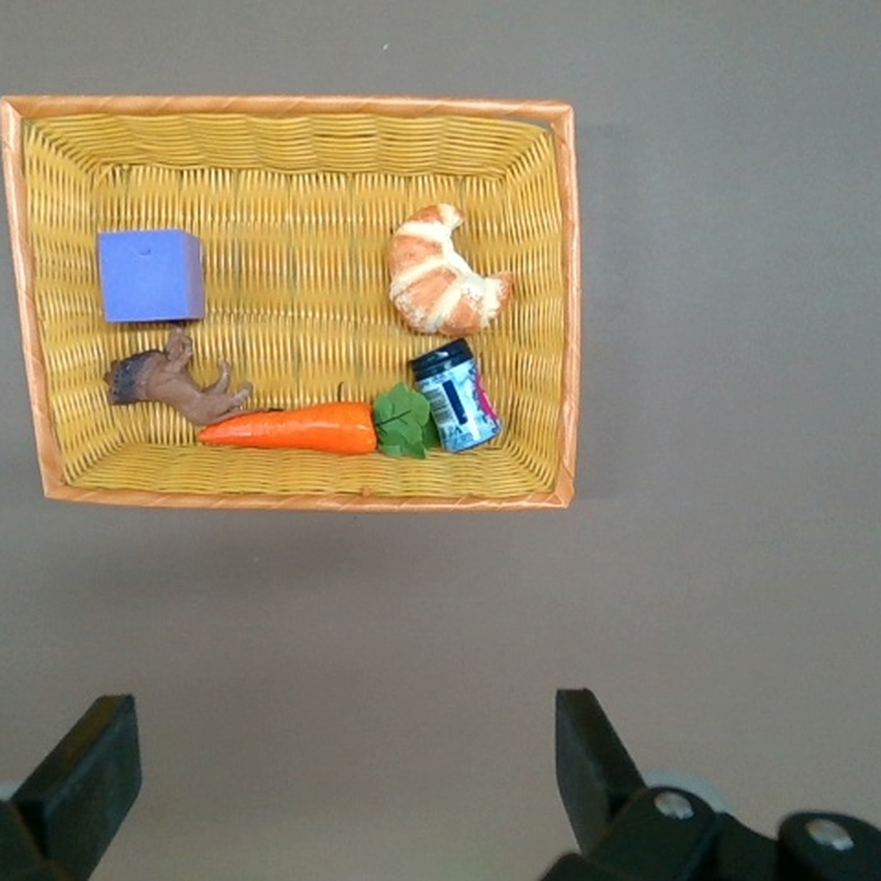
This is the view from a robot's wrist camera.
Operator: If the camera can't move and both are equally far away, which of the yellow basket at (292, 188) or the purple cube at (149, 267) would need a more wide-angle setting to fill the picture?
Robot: the yellow basket
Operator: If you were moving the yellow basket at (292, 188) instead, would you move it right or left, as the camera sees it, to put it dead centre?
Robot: right
